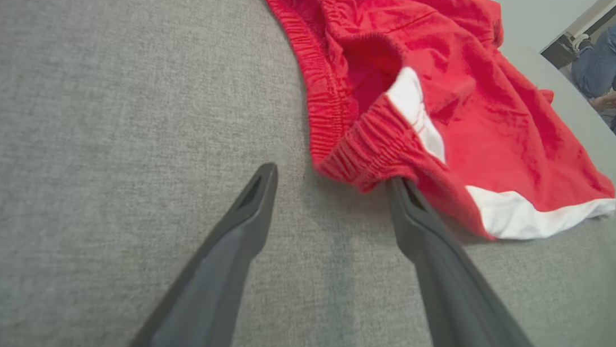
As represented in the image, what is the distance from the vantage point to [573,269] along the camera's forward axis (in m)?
0.187

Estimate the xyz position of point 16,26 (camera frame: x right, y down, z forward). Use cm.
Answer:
(-11.9, -5.9, 10.8)

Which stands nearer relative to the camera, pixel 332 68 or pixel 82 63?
pixel 82 63

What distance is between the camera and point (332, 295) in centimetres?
11.3

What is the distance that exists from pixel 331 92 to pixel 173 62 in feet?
0.248

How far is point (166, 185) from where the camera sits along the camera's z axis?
0.105 m

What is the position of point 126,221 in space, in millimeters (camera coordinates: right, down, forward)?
(-61, 16, 96)

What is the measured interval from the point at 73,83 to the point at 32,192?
0.149 feet

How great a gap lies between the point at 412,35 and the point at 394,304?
0.180 metres

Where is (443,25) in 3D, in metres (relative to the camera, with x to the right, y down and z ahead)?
(0.104, -0.113, 0.200)

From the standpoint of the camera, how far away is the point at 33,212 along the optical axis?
0.087 m

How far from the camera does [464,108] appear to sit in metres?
0.199

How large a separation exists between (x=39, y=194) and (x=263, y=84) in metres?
0.098

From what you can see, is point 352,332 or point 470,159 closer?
point 352,332

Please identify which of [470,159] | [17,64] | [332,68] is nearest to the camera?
[17,64]

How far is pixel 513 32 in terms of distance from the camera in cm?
85.3

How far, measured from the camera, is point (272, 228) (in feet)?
0.372

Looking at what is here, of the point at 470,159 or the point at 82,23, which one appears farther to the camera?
the point at 470,159

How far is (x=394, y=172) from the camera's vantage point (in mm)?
96

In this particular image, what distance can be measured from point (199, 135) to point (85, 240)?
0.172 ft

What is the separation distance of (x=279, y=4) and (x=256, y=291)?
6.53 inches

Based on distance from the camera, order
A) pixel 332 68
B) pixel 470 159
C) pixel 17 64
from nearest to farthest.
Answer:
1. pixel 17 64
2. pixel 332 68
3. pixel 470 159

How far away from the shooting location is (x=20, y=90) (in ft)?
0.323
